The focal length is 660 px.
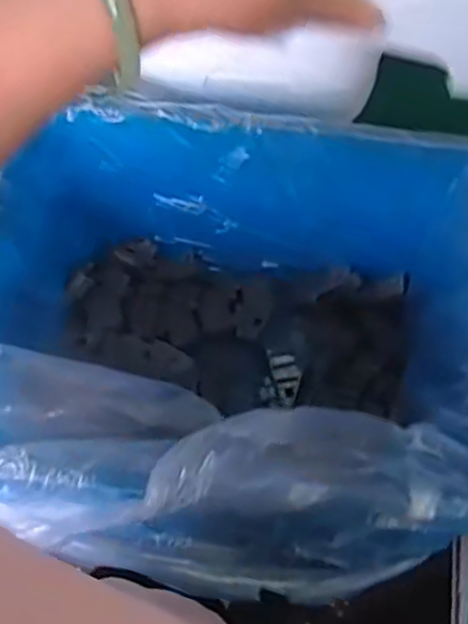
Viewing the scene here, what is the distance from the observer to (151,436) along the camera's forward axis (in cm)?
59.0

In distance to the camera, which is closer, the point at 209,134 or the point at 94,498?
the point at 94,498

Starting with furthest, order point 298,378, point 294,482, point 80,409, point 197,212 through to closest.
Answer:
point 298,378
point 197,212
point 80,409
point 294,482

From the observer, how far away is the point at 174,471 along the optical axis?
1.731 ft

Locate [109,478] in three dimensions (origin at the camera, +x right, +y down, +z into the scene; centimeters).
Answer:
(-10.4, 13.9, 54.3)

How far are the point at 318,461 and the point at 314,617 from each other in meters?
0.852

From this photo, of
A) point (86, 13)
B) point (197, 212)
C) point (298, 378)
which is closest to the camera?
point (86, 13)

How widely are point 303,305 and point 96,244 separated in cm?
31.6

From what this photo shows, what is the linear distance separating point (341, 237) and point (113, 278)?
1.044 ft

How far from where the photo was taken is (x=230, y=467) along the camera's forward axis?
0.531 meters

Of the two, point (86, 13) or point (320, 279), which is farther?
point (320, 279)

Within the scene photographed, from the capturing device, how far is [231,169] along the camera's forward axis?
29.63 inches

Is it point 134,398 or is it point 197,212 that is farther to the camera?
point 197,212

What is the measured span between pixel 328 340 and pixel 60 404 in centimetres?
44.0

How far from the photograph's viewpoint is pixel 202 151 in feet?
2.438

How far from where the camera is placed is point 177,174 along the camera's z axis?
0.783m

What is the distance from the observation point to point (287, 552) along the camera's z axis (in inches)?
31.03

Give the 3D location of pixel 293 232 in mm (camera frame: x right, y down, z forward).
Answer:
(81, -107, 904)

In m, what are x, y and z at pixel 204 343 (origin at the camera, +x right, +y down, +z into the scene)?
(-0.042, 0.046, 0.924)

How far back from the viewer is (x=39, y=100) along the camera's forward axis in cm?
31.0

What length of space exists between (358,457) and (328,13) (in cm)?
34.7

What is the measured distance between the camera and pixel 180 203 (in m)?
0.818

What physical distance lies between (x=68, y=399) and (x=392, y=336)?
48.9cm
